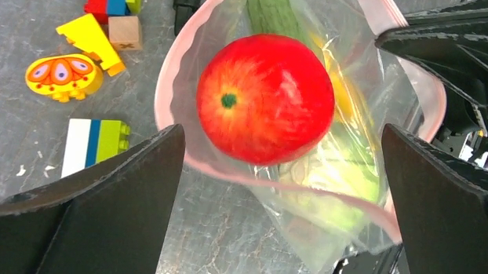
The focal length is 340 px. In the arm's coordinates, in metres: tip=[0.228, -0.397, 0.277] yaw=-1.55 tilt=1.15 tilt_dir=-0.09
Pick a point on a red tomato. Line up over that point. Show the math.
Red tomato: at (264, 98)
Spot straight below the gripper: (274, 137)
Offset right in the picture ~ -0.006 m
Offset up in the picture ~ 0.018 m
Picture right, in the arm's axes = (cos(yaw), sin(yaw)) = (cos(-1.55), sin(-1.55)) = (0.021, -1.000)
Picture up, in the arm's axes = (-sin(yaw), cos(yaw)) = (1.000, 0.021)
Move = offset right * picture right + offset up * picture up = -0.006 * (0.021, -1.000) + 0.018 * (1.000, 0.021) = (0.018, 0.006) m
Goal = tip + move = (0.228, -0.397) + (0.018, 0.006) = (0.246, -0.391) m
Length of the move = sqrt(0.018**2 + 0.006**2) = 0.019 m
Lined up already (within 0.02 m)? 0.019 < 0.02, so yes
